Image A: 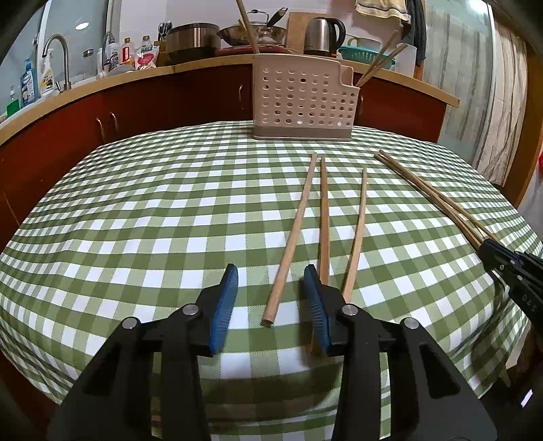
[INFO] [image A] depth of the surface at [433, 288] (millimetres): 117
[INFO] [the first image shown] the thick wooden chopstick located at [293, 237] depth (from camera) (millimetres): 155
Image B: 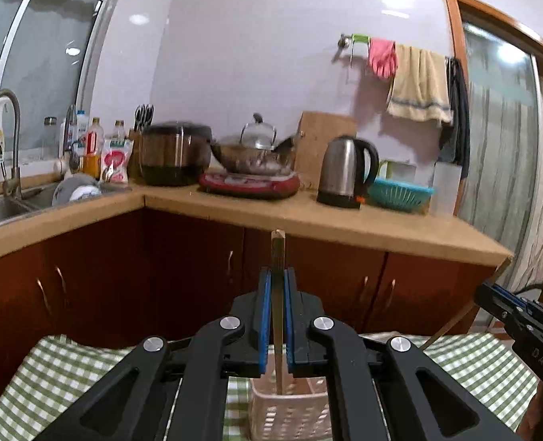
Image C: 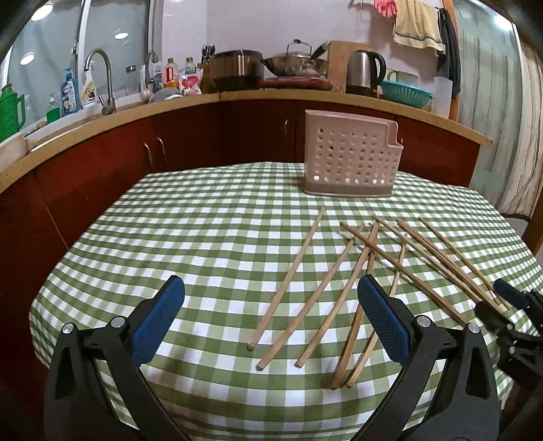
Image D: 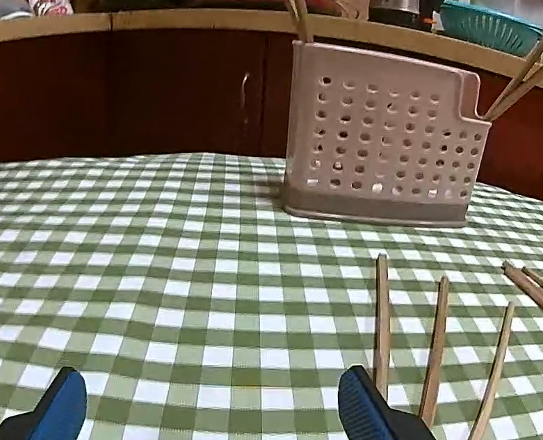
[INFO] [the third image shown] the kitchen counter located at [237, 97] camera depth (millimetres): 760
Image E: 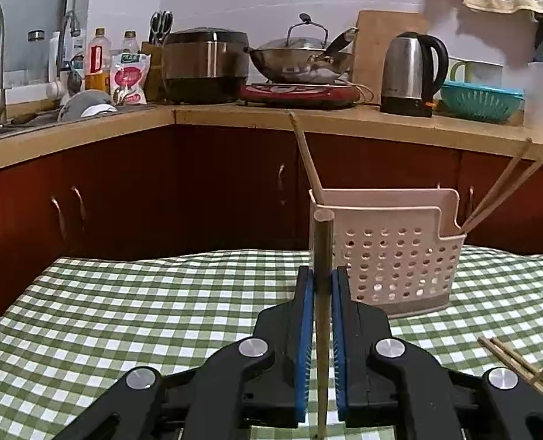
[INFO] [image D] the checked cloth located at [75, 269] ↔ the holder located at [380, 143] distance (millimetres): 254
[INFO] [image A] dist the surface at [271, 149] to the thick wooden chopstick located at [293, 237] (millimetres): 186
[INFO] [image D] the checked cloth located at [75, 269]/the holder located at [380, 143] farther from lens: holder
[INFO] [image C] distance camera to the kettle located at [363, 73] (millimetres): 669
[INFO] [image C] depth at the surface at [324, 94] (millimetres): 620
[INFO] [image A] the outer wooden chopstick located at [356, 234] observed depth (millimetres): 159
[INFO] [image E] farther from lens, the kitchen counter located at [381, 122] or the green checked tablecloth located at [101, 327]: kitchen counter
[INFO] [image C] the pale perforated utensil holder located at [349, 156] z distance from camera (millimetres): 326
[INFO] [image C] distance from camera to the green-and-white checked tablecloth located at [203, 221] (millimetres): 311
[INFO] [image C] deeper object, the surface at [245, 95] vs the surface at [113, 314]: surface at [245, 95]
